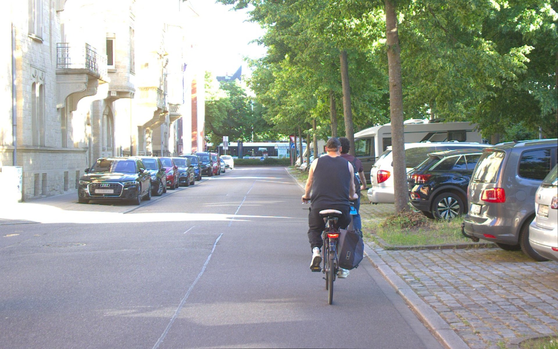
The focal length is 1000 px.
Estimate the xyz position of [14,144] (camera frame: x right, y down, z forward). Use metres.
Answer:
(-7.87, -0.80, 29.87)

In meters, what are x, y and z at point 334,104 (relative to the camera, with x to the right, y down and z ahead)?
(2.68, -3.05, 46.12)

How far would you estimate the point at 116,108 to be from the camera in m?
47.4

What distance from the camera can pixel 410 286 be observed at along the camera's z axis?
11.5 meters

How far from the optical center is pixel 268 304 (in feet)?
33.4

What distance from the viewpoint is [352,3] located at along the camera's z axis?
21.3 m

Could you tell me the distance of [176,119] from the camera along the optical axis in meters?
74.6

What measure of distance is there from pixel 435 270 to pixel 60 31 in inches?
997

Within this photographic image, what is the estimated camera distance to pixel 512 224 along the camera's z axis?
13.5m

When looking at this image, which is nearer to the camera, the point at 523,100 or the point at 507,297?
the point at 507,297

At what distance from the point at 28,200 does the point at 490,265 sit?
62.8 feet

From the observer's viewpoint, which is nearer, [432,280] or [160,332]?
[160,332]

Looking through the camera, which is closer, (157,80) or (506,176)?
(506,176)

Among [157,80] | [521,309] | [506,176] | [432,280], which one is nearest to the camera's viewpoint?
[521,309]

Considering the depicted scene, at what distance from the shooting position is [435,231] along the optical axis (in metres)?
17.5

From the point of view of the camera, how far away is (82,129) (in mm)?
39075

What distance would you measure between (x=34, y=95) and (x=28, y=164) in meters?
2.45

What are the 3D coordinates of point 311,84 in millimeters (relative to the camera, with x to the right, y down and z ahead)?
(1470, -3672, 42682)

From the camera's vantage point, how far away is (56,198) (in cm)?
3091

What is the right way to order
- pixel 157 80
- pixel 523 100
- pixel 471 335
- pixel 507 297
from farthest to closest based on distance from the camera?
pixel 157 80 → pixel 523 100 → pixel 507 297 → pixel 471 335

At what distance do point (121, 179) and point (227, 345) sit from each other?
23.2 m

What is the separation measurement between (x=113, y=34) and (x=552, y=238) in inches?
1449

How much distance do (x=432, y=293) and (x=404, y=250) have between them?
4.47 meters
